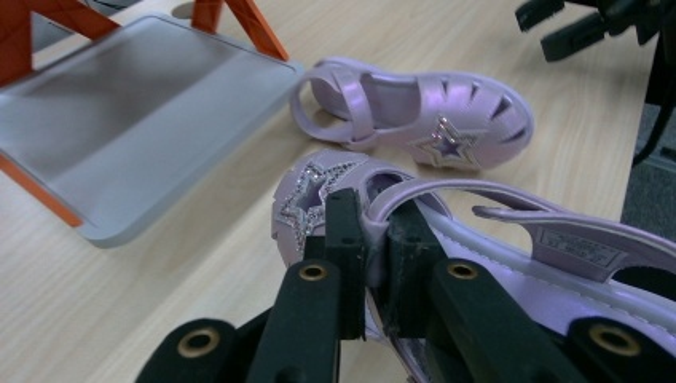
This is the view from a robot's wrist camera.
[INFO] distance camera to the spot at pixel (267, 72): 35 cm
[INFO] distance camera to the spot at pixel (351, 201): 11 cm
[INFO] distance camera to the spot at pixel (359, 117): 23 cm
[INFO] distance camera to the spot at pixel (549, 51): 28 cm
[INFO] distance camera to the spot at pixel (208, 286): 22 cm
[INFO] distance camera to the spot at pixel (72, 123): 31 cm
